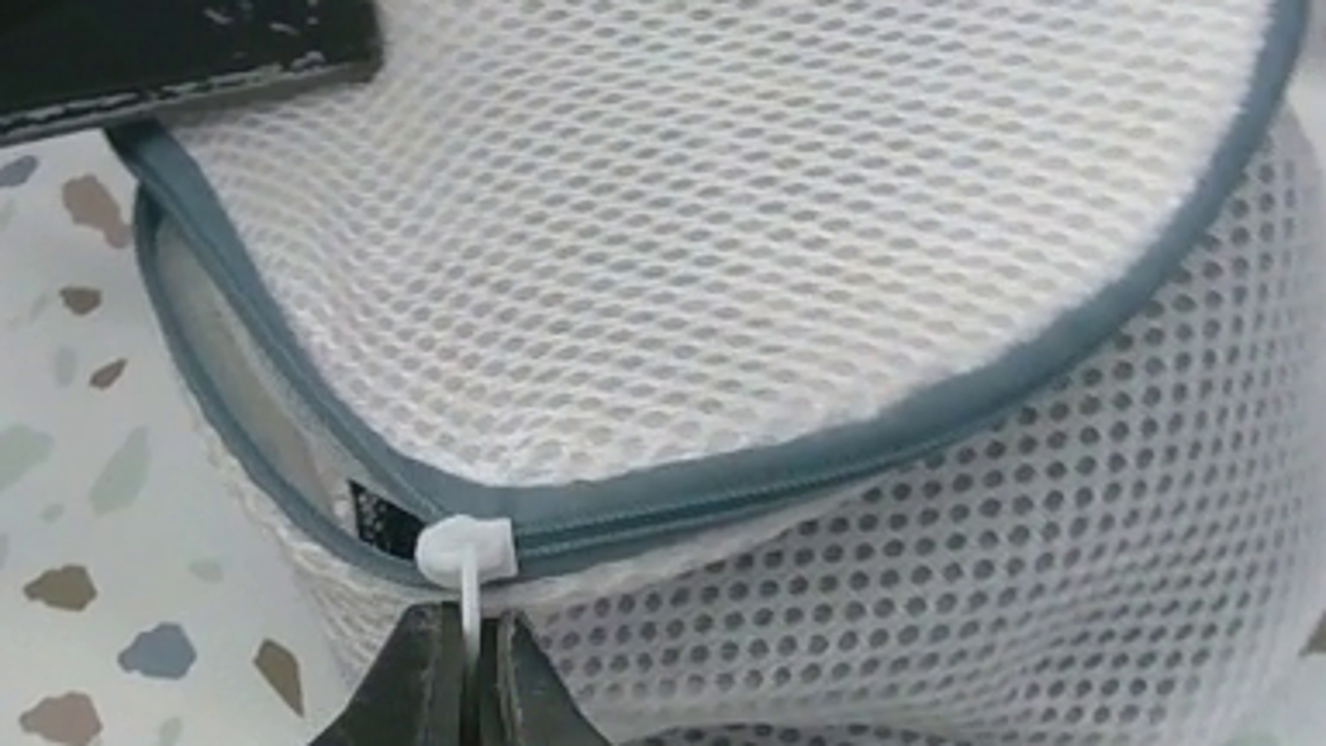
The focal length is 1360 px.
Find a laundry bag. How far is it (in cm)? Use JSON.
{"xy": [795, 278], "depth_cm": 16.2}
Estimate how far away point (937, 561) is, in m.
0.17
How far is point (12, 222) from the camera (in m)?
0.36
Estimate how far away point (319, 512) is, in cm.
17.6
